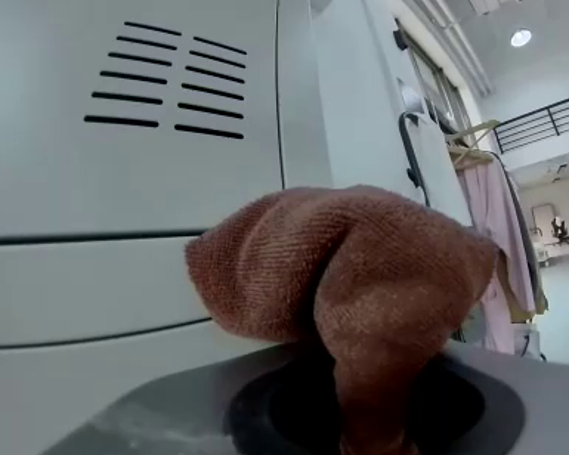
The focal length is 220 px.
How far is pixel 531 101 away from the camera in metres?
2.295

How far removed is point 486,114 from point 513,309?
5.355 metres

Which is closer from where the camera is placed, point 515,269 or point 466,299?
point 466,299

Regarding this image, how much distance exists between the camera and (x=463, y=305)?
0.163 ft

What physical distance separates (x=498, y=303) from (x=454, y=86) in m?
4.902

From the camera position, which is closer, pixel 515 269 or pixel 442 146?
pixel 515 269

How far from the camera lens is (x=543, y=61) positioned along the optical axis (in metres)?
1.760

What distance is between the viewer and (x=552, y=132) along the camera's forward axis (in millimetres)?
2122

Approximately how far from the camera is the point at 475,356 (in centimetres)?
5.3

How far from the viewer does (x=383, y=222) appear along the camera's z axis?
0.059 m

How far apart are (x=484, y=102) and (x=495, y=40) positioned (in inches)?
57.15

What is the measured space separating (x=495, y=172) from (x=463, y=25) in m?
4.633

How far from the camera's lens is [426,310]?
5.3 cm

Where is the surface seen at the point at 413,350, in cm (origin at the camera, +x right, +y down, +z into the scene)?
(3.6, 3.9, 5.5)

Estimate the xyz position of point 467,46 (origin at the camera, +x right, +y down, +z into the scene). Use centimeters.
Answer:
(308.4, -345.8, 242.0)

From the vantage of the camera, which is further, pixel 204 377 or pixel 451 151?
pixel 451 151

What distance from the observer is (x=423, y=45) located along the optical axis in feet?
8.484
